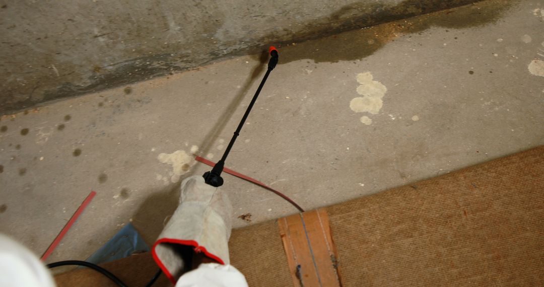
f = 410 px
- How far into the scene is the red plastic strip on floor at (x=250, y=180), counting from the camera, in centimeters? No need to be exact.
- 137cm
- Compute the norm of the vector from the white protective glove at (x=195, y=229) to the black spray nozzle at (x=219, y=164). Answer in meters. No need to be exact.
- 0.23m
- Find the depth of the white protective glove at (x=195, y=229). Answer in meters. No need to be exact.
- 0.96m
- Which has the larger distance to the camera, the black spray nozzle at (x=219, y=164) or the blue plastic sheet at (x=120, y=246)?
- the blue plastic sheet
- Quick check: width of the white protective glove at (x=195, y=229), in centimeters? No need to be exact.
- 16cm
